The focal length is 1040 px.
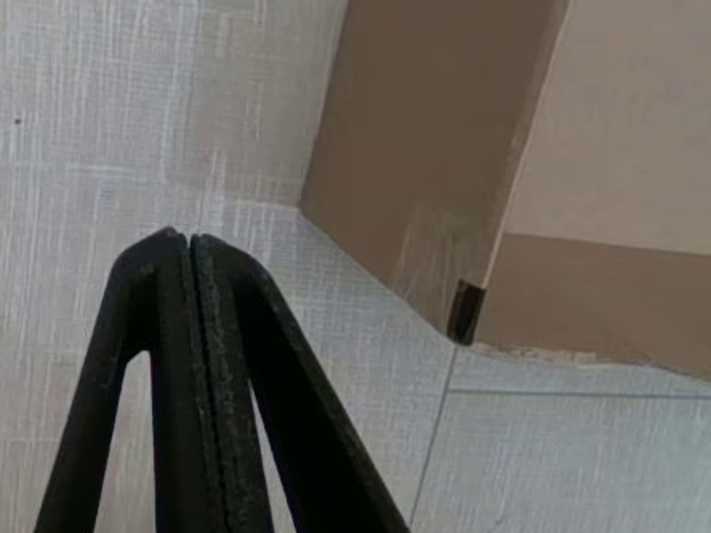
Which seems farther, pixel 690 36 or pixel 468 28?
pixel 690 36

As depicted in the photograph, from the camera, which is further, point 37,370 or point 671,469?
point 671,469

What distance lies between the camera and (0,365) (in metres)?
0.38

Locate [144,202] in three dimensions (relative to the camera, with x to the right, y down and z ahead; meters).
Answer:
(-0.078, -0.024, 0.383)

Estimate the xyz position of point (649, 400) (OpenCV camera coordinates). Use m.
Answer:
(0.124, 0.060, 0.503)

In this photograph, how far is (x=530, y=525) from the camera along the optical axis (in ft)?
1.66

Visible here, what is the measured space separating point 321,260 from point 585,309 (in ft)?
0.34

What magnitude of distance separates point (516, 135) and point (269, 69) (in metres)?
0.13

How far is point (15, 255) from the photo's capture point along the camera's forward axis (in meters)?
0.37

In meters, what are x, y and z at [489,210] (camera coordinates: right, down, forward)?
(0.033, -0.015, 0.294)

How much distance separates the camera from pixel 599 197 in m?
0.45

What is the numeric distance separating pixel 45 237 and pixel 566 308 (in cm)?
18.0

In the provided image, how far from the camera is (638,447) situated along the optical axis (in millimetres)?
512

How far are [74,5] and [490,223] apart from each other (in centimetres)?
16.2

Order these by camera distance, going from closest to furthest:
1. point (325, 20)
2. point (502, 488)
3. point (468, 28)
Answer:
point (468, 28), point (325, 20), point (502, 488)

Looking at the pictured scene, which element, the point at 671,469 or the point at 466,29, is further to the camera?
the point at 671,469

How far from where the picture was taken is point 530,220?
44.3 centimetres

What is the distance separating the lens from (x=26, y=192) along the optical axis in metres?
0.36

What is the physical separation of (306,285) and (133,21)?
0.12 meters

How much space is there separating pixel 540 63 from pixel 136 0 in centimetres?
14.6

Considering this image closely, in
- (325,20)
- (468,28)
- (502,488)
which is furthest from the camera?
(502,488)

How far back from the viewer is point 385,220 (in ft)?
1.12

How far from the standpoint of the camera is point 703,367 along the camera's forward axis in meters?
0.34
